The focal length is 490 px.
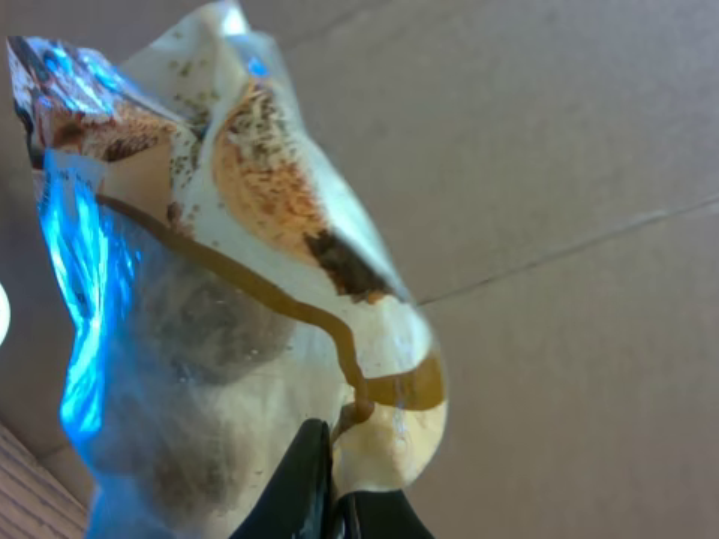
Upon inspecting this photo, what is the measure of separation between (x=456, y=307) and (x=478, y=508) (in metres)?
0.152

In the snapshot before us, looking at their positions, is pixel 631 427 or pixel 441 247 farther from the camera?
pixel 631 427

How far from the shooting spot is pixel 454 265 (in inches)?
9.79

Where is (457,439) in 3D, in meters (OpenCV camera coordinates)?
(0.059, 0.103, 0.295)

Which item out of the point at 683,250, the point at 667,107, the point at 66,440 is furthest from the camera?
the point at 66,440

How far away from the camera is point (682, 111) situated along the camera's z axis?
0.740ft

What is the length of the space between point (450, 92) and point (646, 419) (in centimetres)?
22.9

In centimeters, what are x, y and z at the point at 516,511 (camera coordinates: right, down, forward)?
(10.3, 15.9, 32.3)

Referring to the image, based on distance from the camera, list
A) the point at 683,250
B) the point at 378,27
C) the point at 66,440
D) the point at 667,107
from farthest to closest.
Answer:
the point at 66,440
the point at 683,250
the point at 667,107
the point at 378,27

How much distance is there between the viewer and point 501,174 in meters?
0.231

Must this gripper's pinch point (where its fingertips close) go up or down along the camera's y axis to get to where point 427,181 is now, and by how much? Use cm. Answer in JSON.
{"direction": "up", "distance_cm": 7.6}

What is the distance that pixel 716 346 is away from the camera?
27.9 cm

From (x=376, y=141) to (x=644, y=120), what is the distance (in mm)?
123

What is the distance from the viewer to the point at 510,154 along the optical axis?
0.228 metres

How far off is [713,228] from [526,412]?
5.43 inches

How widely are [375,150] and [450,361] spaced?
124 millimetres

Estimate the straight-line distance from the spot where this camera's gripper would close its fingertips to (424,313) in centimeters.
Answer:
16.9

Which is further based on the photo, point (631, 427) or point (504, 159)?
point (631, 427)

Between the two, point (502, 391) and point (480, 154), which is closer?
point (480, 154)

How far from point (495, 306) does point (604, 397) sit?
0.095m

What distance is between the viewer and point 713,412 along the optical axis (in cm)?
29.8

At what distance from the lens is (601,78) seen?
0.712ft

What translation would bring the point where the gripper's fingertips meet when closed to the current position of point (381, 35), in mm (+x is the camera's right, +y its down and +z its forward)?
(13, -133, 109)

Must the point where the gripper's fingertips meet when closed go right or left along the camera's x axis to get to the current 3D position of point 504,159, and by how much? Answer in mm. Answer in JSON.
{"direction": "right", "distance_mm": 71}

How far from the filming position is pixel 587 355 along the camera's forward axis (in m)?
0.276

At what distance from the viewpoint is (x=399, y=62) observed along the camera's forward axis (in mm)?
208

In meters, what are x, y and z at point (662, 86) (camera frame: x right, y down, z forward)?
(0.135, -0.082, 0.220)
